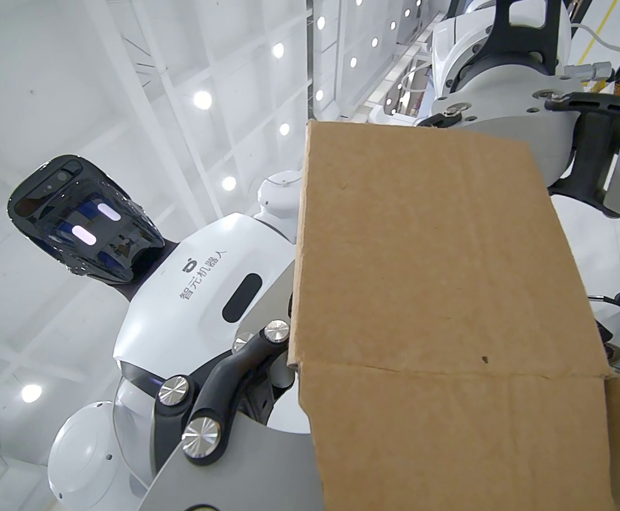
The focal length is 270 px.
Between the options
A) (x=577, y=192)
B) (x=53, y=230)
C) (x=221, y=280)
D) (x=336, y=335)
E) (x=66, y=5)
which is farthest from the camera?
(x=66, y=5)

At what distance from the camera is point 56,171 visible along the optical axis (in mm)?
394

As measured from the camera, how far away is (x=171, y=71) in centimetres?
304.9

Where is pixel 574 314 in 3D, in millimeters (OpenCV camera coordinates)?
(63, 14, 59)

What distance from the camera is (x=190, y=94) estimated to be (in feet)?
10.591

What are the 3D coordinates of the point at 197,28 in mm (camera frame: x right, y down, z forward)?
(-1326, -2642, 3008)

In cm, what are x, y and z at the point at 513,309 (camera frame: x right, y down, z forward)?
(4.7, 1.3, 6.0)

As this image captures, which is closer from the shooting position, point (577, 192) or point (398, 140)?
point (398, 140)

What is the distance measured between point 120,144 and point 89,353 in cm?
287.0

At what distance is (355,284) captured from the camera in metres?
0.061

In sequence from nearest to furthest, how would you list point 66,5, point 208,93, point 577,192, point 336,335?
1. point 336,335
2. point 577,192
3. point 66,5
4. point 208,93

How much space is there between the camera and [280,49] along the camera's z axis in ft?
12.717

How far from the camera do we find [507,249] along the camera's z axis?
0.221ft

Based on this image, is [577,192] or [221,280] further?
[221,280]

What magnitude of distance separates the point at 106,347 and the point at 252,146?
3659 mm

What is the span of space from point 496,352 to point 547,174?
109 mm

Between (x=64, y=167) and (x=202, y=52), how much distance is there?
3.713 m

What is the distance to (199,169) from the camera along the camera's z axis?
3.605 metres

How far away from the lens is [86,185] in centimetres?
41.7

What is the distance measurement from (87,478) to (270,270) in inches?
11.84

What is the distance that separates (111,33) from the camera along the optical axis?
2.473m

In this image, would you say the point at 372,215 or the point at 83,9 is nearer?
the point at 372,215

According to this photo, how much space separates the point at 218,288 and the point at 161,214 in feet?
12.685
